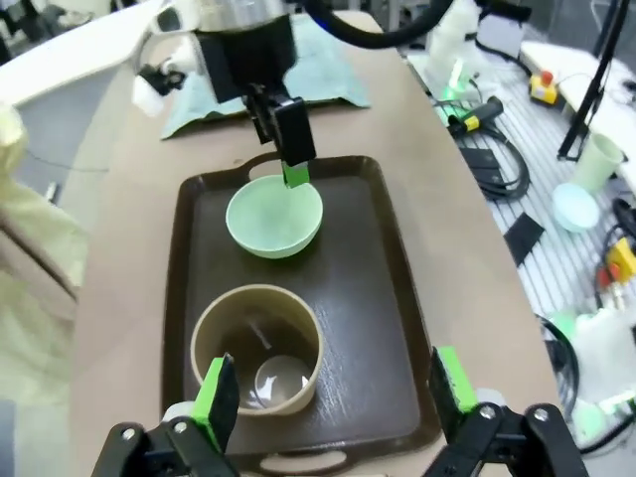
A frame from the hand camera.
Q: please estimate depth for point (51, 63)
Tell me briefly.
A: Seen from the camera, point (51, 63) lies at a depth of 94.1 centimetres.
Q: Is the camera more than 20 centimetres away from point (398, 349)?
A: Yes
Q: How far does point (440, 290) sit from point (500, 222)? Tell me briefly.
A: Straight-line distance, point (500, 222) to point (440, 290): 32.6 centimetres.
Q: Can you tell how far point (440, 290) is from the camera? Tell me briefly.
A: Point (440, 290) has a depth from the camera of 41.5 centimetres.
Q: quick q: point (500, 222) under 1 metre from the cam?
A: Yes
